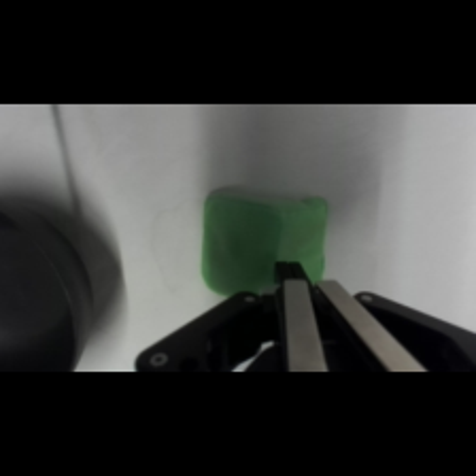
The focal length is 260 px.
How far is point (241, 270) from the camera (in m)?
0.188
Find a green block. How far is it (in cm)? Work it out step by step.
Pixel: (245, 234)
Endpoints: (205, 242), (324, 247)
Apparent size = √((324 − 205)² + (247 − 242)²) = 119 px
Physical size ≈ 8.8 cm
Depth = focal length × physical size / apparent size = 260 × 8.8 / 119 = 19.2 cm
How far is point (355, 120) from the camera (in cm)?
19.4
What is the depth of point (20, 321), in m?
0.218
